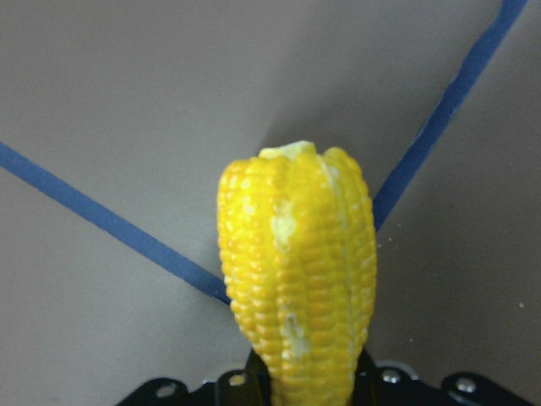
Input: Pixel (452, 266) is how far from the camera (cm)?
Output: 18.4 centimeters
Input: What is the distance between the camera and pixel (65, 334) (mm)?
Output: 191 millimeters
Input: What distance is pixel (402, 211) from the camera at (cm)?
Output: 18.3 centimeters
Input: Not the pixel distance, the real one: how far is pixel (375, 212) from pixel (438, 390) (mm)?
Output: 88 millimeters
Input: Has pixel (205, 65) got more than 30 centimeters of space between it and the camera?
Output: no
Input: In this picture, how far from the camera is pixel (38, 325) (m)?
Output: 0.190 meters
